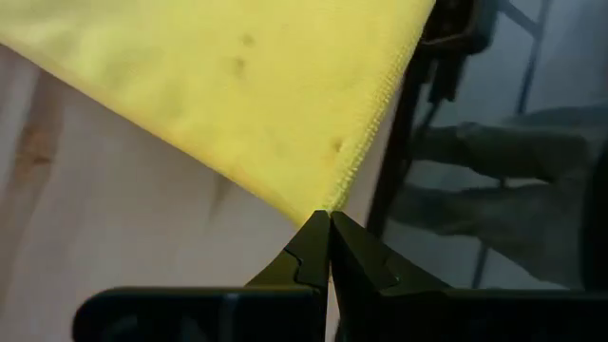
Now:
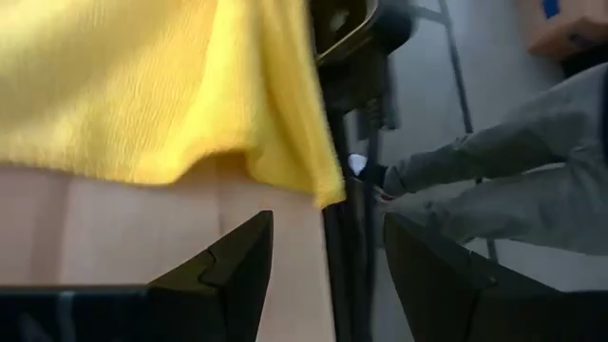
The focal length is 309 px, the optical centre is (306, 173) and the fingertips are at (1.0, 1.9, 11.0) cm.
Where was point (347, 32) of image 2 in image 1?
[448, 35]
